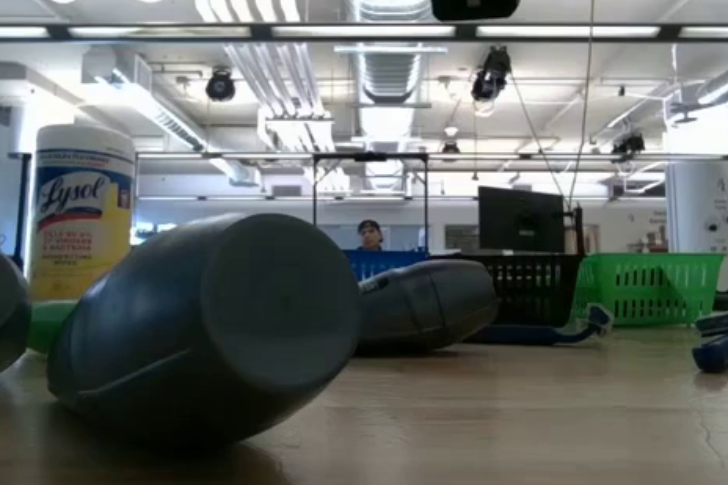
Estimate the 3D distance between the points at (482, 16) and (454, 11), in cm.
2.1
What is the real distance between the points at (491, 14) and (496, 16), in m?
0.003
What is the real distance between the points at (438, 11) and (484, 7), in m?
0.033
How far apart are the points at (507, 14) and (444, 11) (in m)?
0.046
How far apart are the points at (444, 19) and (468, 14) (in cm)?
1.8
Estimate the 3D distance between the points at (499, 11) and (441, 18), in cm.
4.2
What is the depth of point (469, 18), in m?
0.367
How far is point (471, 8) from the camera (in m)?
0.363
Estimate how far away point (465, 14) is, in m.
0.367
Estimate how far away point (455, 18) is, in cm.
37.1
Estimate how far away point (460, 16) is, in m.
0.369
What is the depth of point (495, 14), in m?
0.359
